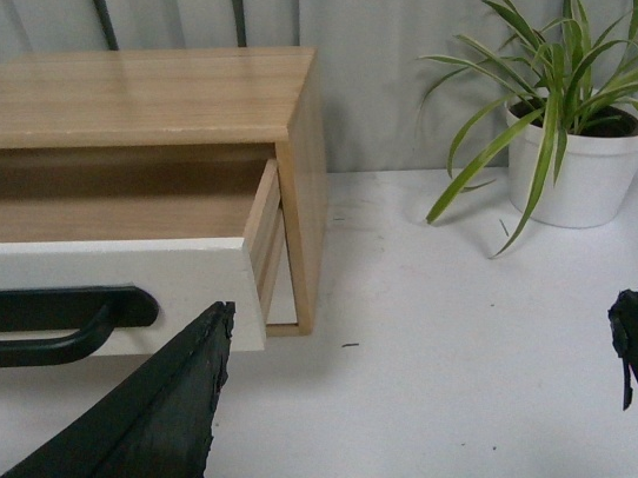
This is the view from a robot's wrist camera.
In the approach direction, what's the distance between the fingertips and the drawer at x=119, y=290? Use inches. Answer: 4.3in
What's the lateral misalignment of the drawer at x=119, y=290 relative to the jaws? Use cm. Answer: Left by 13.5cm
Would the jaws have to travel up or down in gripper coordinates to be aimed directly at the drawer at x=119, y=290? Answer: Down
